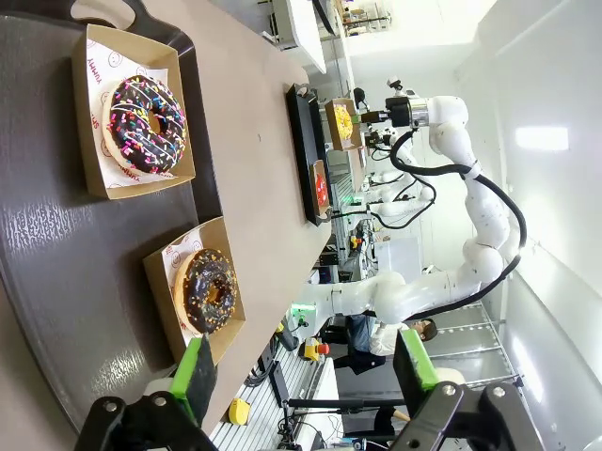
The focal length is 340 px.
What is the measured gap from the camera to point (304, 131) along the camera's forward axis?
3.068ft

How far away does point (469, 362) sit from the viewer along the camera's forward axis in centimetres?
355.9

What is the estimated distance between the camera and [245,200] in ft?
1.783

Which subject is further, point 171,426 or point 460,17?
point 460,17

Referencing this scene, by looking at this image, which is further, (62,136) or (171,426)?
(62,136)

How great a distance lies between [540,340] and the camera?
263.2 centimetres

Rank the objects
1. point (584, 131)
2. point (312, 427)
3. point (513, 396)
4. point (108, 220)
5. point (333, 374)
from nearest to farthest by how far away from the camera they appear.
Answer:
point (513, 396) < point (108, 220) < point (312, 427) < point (333, 374) < point (584, 131)

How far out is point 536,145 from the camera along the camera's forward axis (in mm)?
2538

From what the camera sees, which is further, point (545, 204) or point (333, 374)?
point (545, 204)

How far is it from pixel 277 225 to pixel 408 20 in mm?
4214

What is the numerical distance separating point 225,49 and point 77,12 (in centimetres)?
32.2

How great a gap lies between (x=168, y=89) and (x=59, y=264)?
191 mm

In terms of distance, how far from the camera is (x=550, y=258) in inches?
98.49

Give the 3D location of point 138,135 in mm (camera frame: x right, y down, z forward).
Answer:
(-133, -78, 252)

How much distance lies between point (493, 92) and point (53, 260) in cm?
417.9

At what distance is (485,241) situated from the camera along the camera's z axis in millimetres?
882

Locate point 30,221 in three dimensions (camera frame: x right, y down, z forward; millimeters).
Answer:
(-188, -6, 185)

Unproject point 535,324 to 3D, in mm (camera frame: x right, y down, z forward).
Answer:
(2353, 950, 2759)

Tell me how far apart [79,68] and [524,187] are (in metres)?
3.647

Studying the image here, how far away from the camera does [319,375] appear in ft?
4.014

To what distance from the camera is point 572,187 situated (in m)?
2.067

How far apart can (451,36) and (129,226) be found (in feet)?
14.794

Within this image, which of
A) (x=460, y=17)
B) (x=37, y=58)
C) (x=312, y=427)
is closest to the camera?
(x=37, y=58)
